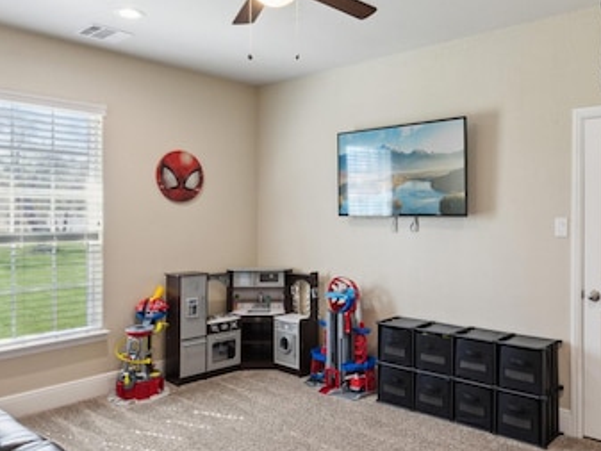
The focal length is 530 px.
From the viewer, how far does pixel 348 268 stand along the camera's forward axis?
15.4 feet

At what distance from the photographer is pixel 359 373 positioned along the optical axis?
13.9ft

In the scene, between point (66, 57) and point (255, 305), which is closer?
point (66, 57)

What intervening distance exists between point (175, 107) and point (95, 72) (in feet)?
2.35

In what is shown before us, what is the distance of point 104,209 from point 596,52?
3799 millimetres

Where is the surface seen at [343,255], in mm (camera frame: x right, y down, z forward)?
(405, 272, 4739)

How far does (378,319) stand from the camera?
446 cm

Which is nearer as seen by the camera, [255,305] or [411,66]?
[411,66]

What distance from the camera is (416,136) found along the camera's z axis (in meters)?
4.01

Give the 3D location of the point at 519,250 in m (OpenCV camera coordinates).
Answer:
(1.54, 0.17, 3.53)

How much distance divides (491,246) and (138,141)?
3.03m

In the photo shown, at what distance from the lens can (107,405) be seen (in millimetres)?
4186

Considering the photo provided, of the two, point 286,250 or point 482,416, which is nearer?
point 482,416

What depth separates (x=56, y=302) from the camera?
425cm

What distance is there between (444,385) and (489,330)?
0.51m

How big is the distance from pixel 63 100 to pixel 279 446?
9.76 feet

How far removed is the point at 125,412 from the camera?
13.2 feet

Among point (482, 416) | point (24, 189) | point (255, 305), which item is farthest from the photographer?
point (255, 305)

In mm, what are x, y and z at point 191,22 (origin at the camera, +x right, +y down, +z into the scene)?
(-721, -1389, 3705)

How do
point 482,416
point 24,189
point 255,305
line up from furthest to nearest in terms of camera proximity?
1. point 255,305
2. point 24,189
3. point 482,416

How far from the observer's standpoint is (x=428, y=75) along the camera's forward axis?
404 cm

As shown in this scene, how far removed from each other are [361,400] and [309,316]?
3.23 ft

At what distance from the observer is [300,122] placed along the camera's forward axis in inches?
200
